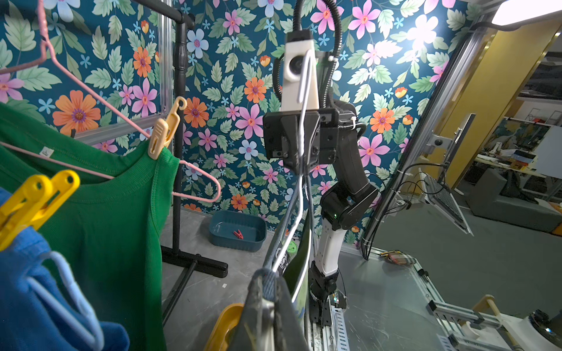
Which one is farther, camera-wise: the spot at (x=368, y=127) or the spot at (x=256, y=202)?
1: the spot at (x=368, y=127) 2: the spot at (x=256, y=202)
2

What's the camera depth reading for the spot at (x=369, y=261)?
1: 45.1 centimetres 2: 95.3 centimetres 3: 21.3 centimetres
2

Distance from camera: which is greater, the spot at (x=187, y=220) or the spot at (x=217, y=312)?
1: the spot at (x=217, y=312) 2: the spot at (x=187, y=220)
2

How far from the camera would you say the spot at (x=212, y=139) is?
1: 297.6 centimetres 2: 90.6 centimetres 3: 50.0 centimetres 4: 164.2 centimetres
2

